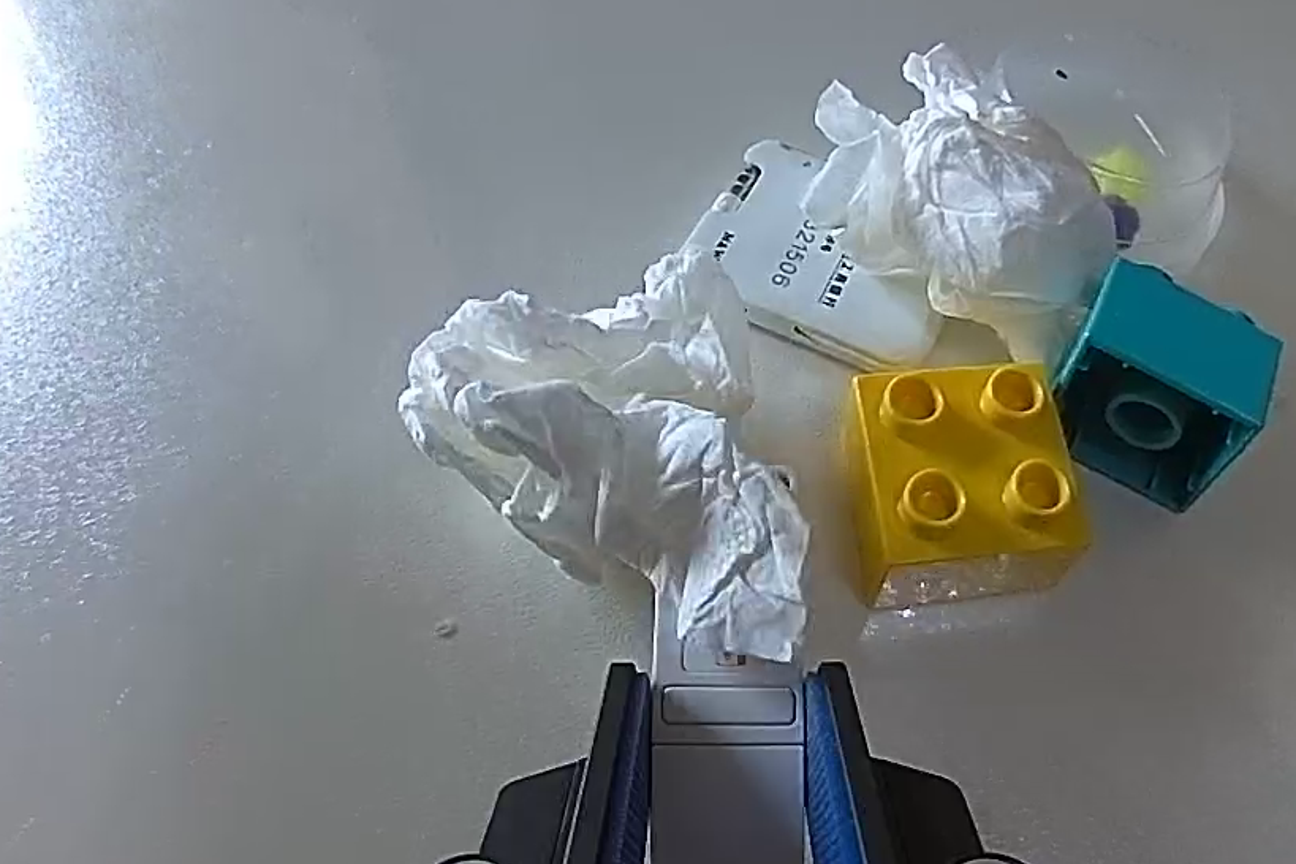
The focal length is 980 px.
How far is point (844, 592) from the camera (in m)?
0.151
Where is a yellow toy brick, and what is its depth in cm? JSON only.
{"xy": [954, 456], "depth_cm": 14.0}
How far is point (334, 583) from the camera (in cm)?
15.2
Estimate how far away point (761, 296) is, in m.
0.167
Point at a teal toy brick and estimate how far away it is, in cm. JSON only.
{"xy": [1167, 378], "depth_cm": 13.3}
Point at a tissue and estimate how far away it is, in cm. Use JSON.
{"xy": [972, 200], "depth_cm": 14.7}
